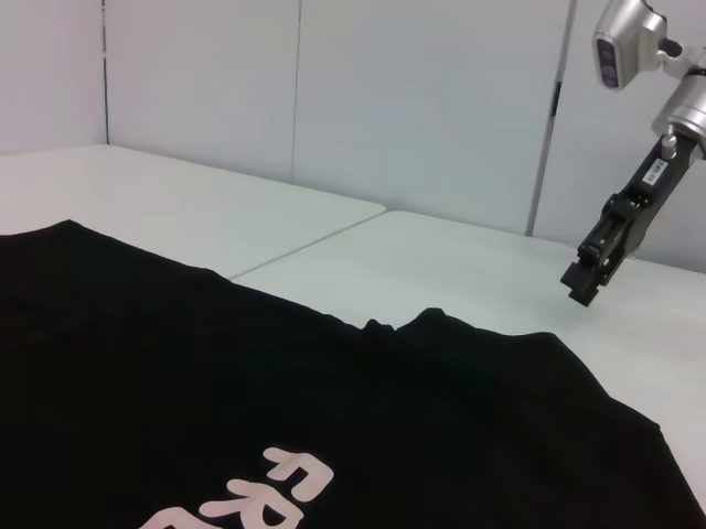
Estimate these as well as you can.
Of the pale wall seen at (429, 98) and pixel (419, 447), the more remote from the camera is the pale wall seen at (429, 98).
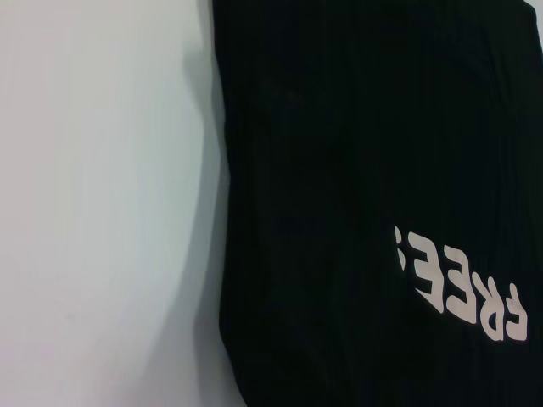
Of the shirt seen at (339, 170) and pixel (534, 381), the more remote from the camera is pixel (534, 381).
